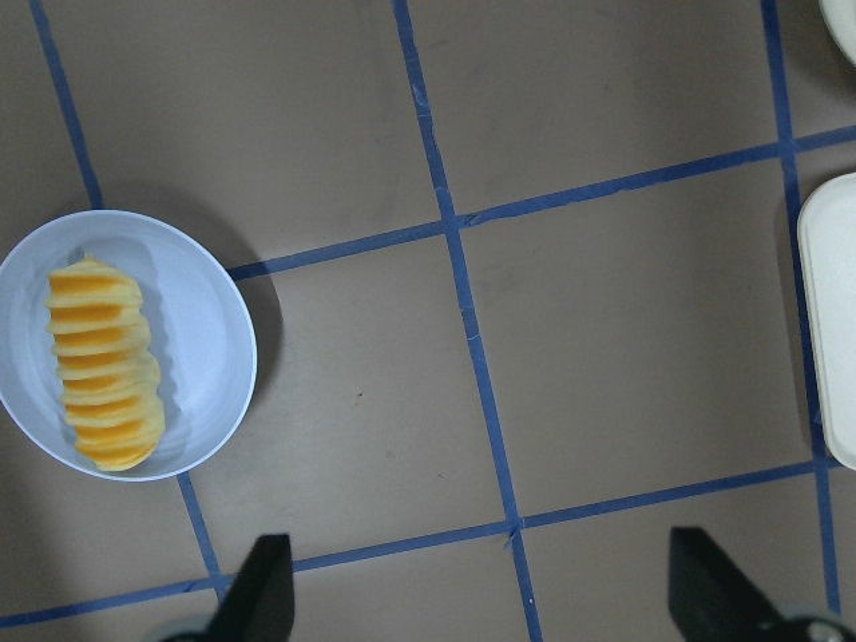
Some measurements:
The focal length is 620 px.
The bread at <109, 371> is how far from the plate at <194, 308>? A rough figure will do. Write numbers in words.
seventy-two millimetres
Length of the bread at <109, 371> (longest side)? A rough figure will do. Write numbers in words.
one hundred fifty-three millimetres
